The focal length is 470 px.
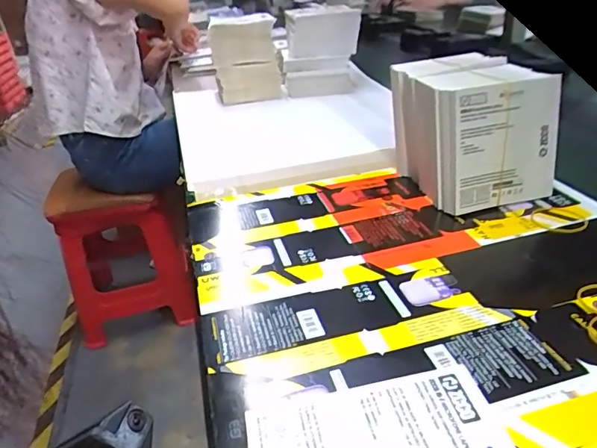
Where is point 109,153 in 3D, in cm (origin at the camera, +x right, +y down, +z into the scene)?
(-51.8, -19.3, 128.8)

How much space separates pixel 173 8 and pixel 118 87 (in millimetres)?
279

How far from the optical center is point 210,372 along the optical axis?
0.32 metres

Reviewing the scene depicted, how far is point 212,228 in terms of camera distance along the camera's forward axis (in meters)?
0.51

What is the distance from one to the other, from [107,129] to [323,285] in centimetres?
103.0

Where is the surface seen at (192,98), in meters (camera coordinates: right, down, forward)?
(-0.239, -0.283, 1.067)

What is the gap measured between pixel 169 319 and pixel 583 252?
4.351 feet

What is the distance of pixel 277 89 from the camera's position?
929mm

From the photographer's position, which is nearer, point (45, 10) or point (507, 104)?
point (507, 104)

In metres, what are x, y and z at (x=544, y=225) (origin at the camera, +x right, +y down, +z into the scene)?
(0.232, 0.001, 0.445)

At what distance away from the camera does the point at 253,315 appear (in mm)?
366

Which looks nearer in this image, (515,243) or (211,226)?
(515,243)

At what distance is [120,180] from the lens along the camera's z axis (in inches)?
52.04

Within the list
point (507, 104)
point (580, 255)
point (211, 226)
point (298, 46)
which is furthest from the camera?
point (298, 46)

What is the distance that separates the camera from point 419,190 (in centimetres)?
52.7

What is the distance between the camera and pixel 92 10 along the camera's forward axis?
1.21m

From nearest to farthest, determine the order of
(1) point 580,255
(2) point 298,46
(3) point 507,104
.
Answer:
1. (1) point 580,255
2. (3) point 507,104
3. (2) point 298,46

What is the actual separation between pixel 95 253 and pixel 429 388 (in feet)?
5.86

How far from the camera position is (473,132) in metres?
0.44

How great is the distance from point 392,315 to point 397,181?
0.757 feet

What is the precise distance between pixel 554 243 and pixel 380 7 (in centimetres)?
172.8

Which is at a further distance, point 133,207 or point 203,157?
point 133,207

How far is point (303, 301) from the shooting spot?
37.9cm
